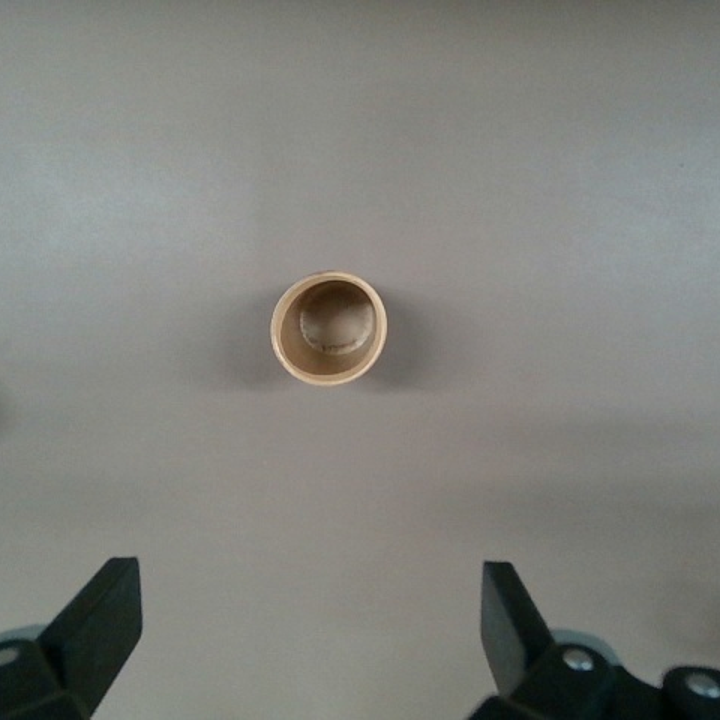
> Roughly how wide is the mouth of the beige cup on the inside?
7.2cm.
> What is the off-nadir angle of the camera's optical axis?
8 degrees.
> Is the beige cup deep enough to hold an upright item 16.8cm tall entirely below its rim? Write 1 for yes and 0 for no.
0
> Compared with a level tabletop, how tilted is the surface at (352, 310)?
4 degrees.
